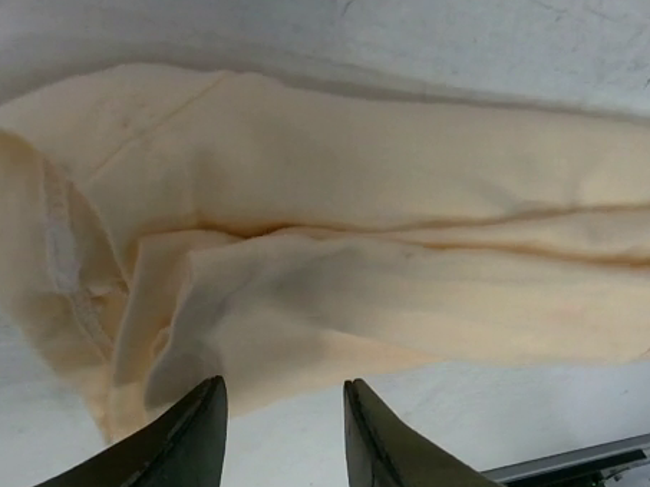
The left/right displacement of the cloth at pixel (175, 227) relative to the tool tip is 0.023 metres to the left.
The photo places the cloth at a depth of 0.120 metres.
